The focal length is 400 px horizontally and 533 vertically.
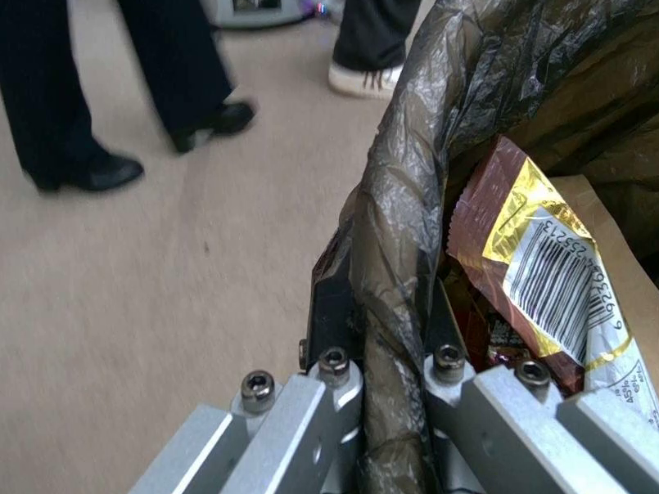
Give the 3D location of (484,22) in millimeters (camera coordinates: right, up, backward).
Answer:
(59, 65, -148)

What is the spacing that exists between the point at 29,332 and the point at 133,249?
181mm

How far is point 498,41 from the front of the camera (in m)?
0.157

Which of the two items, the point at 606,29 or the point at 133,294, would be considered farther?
the point at 133,294

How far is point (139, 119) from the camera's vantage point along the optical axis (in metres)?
0.986

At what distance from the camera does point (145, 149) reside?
0.915 metres

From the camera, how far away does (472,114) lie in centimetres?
16.7

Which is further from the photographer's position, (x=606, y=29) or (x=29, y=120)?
(x=29, y=120)

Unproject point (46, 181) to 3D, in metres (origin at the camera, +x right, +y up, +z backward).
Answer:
(-0.562, 0.098, -0.795)

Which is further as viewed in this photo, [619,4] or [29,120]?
[29,120]

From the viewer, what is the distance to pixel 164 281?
2.286 feet

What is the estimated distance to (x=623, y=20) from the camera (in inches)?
6.84

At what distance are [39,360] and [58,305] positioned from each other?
0.265 ft

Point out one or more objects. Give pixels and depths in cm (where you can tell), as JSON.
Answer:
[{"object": "dark liner bag", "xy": [394, 208]}, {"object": "brown crumpled paper", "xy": [652, 323]}, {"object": "trash bin", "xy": [602, 61], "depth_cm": 19.6}, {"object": "red-and-white wrapper", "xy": [549, 267]}]

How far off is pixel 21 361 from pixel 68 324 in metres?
0.069

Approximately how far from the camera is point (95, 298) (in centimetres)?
67.6

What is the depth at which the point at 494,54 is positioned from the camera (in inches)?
6.24

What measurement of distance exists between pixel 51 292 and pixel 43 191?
22.7 centimetres
